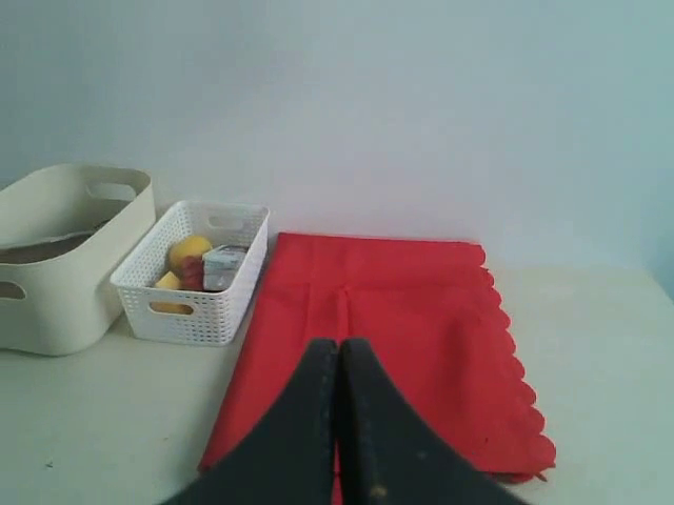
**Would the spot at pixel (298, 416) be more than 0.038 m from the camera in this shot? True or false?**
True.

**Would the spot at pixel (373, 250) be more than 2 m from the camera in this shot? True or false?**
False.

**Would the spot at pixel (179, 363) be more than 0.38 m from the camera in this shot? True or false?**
True.

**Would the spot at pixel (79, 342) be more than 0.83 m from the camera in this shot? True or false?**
False.

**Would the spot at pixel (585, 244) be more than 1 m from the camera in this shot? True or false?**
False.

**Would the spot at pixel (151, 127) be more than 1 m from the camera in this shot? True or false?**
False.

